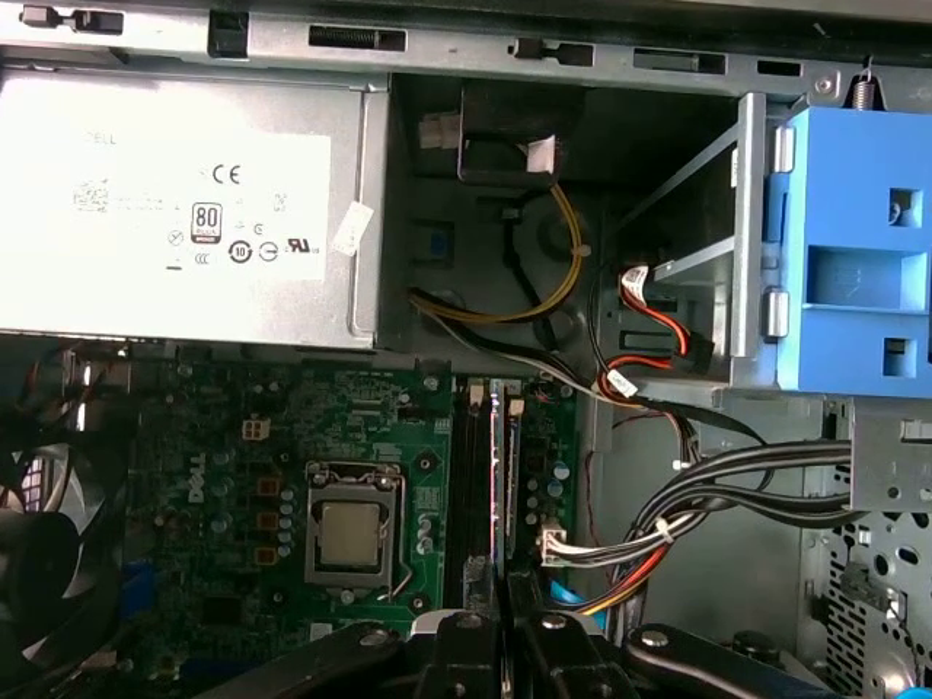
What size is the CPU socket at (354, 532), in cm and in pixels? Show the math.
Physical size ≈ 6.6 cm
Endpoints: (353, 589), (356, 464)
Size in the image = √((356 − 353)² + (589 − 464)²) = 125 px
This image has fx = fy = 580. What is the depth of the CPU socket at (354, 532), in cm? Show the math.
Depth = focal length × physical size ÷ size in the image = 580 × 6.6 ÷ 125 = 30.6 cm
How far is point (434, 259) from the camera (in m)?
0.322
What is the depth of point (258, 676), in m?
0.089
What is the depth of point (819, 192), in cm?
16.1
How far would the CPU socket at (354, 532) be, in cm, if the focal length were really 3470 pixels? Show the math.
Depth = focal length × physical size ÷ size in the image = 3470 × 6.6 ÷ 125 = 183.2 cm
